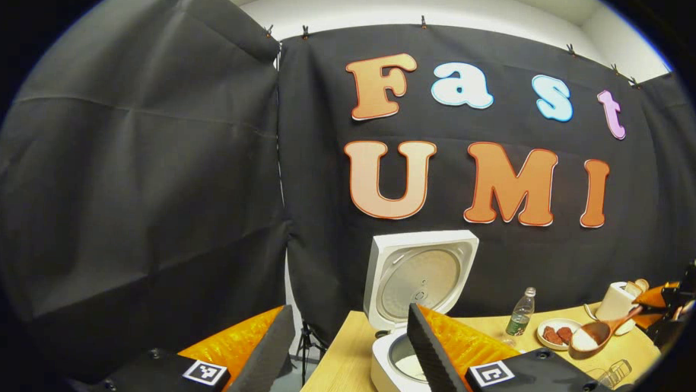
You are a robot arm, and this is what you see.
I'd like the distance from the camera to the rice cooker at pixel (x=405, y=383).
0.291 meters

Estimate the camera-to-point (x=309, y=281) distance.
1.017 meters

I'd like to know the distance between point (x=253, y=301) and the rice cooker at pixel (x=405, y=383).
0.628 meters

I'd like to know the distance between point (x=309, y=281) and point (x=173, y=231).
0.693 meters

